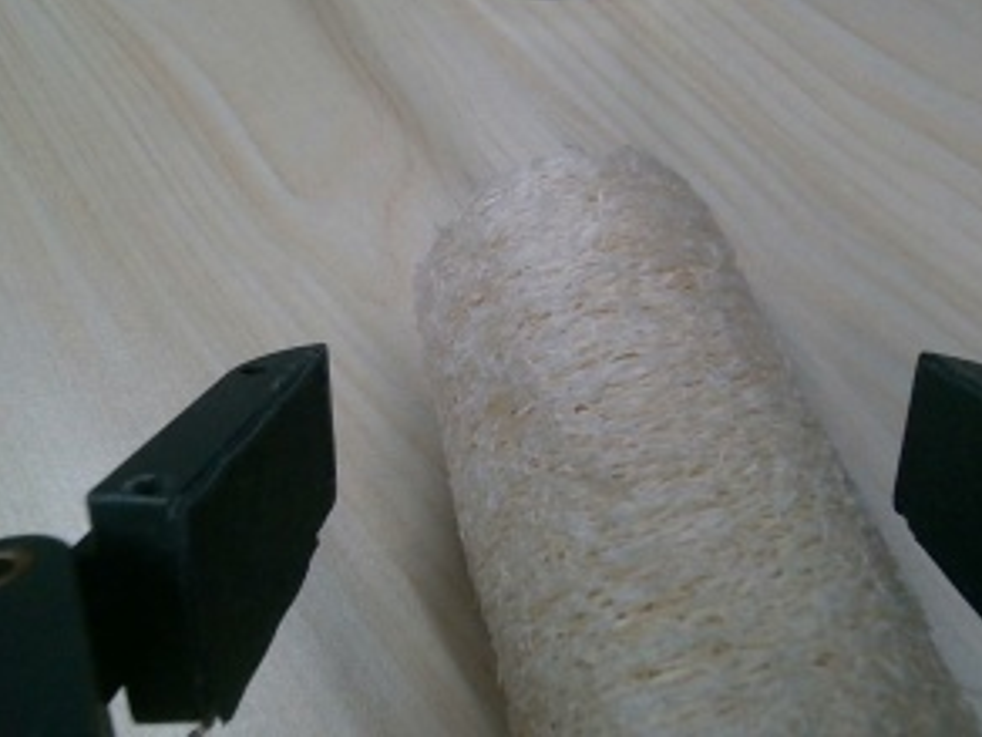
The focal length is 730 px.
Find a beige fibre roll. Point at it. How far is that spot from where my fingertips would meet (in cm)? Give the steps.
Where the fingertips would meet: pixel (601, 389), depth ~ 11.2 cm
Beige fibre roll: pixel (701, 610), depth ~ 6.9 cm
Ahead = object depth - fingertip depth = 6.9 - 11.2 = -4.3 cm
Right of the fingertips ~ 0.6 cm
Down from the fingertips ~ 1.8 cm
Total distance = sqrt(ahead**2 + right**2 + down**2) = sqrt((-4.3)**2 + 0.6**2 + 1.8**2) = 4.7 cm
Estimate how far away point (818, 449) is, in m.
0.082
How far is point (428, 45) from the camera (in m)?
0.167
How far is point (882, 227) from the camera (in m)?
0.145
